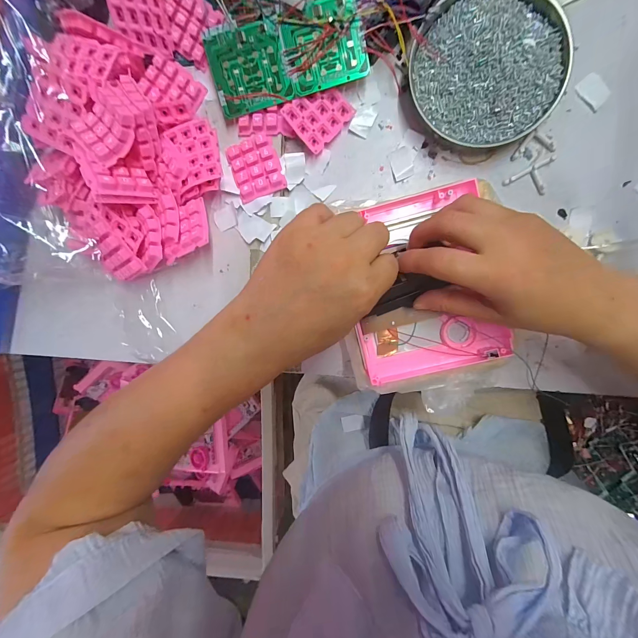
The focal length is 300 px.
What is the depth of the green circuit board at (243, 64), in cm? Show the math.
Edge pixels: (236, 27), (260, 110)
True span ≈ 8.2 cm
Span in pixels = √((260 − 236)² + (110 − 27)²) = 86 px
Distance from the camera = focal length × true span / span in pixels = 300 × 8.2 / 86 = 28.6 cm
